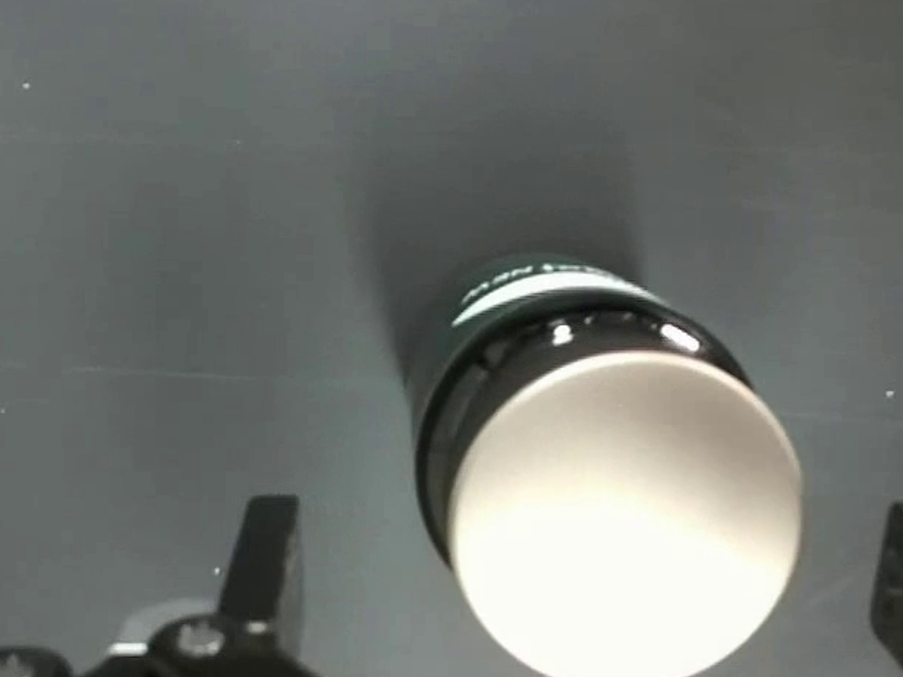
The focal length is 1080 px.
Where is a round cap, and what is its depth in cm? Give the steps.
Position in the image: (628, 481)
Endpoints: (449, 520), (801, 520)
Size in pixels = 801 - 449 = 352 px
Real size ~ 5.4 cm
Distance = focal length * real size / size in pixels = 1080 * 5.4 / 352 = 16.6 cm
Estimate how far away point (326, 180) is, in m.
0.264
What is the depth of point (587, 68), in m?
0.258
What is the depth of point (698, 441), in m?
0.162
